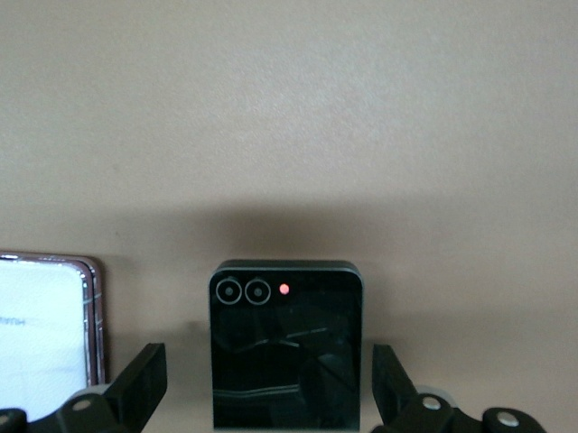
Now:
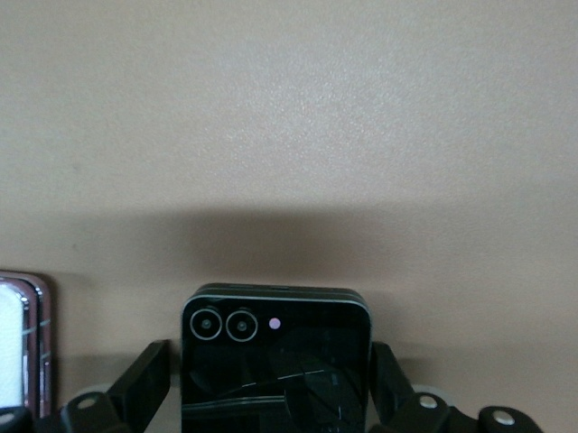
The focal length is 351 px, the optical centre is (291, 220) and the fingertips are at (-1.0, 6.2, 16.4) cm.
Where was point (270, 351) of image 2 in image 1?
[281, 312]
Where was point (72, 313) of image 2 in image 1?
[118, 288]
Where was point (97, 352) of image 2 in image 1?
[139, 319]
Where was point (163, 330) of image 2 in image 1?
[192, 299]
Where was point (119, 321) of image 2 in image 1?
[156, 293]
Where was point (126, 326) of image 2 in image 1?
[162, 297]
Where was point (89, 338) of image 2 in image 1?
[132, 308]
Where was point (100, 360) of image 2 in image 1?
[142, 326]
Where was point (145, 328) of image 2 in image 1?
[178, 299]
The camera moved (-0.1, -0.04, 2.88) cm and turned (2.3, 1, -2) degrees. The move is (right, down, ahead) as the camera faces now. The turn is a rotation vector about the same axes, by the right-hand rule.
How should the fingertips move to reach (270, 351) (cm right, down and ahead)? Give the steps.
Match in image 1: (281, 312)
Lens distortion: small
Without the rotation = (281, 312) rotated by (-2.3, -1, 2) degrees = (271, 327)
Shift in y = 327 - 351 = -24 px
Pixels from centre = 327 - 220 = 107 px
Depth = (focal length * move down - pixels from centre * move ahead) / shift = (351 * (-0.04) - 107 * 2.88) / (-24) = (-14.04 - 308.16) / (-24) = -322.2 / (-24) = 13.4 cm
Right of the camera = (x - centre x) * depth / focal length = (270 - 291) * 13.4 / 351 = -0.8 cm
Down from the camera = (y - centre y) * depth / focal length = (351 - 220) * 13.4 / 351 = 5.0 cm
From the fingertips = (right, down, depth) - fingertips = (-0.8, 5.0, 13.4) - (-1.0, 6.2, 16.4) = (0.2, -1.2, -3.0) cm
Between the fingers? maybe
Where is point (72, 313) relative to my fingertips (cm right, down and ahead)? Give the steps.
Match in image 1: (118, 288)
Lens distortion: small
Without the rotation = (118, 288) rotated by (-2.3, -1, 2) degrees = (106, 297)
Shift in x = 106 - 72 = 34 px
Pixels from centre = 106 - 291 = -185 px
Depth = (focal length * move right - pixels from centre * move ahead) / shift = (351 * (-0.1) - (-185) * 2.88) / 34 = (-35.1 - (-532.8)) / 34 = 497.7 / 34 = 14.6 cm
Right of the camera = (x - centre x) * depth / focal length = (72 - 291) * 14.6 / 351 = -9.1 cm
Down from the camera = (y - centre y) * depth / focal length = (313 - 220) * 14.6 / 351 = 3.9 cm
From the fingertips = (right, down, depth) - fingertips = (-9.1, 3.9, 14.6) - (-1.0, 6.2, 16.4) = (-8.1, -2.3, -1.8) cm
Between the fingers? no
